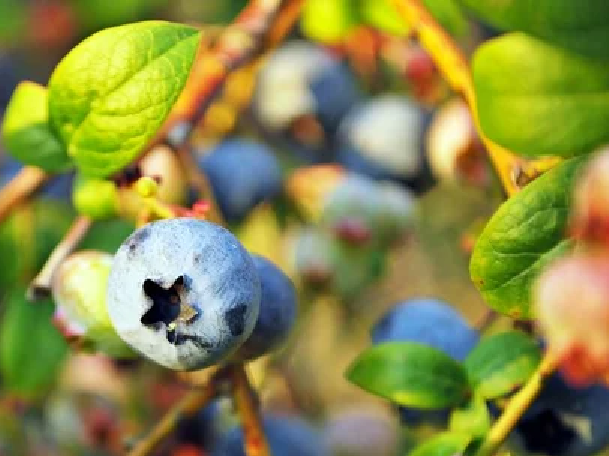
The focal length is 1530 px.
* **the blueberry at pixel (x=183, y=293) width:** 14 millimeters.
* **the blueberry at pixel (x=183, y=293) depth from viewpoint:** 142 millimeters.
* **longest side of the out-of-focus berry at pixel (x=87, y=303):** 10 millimeters.
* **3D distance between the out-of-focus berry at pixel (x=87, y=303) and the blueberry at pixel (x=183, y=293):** 15 millimeters.
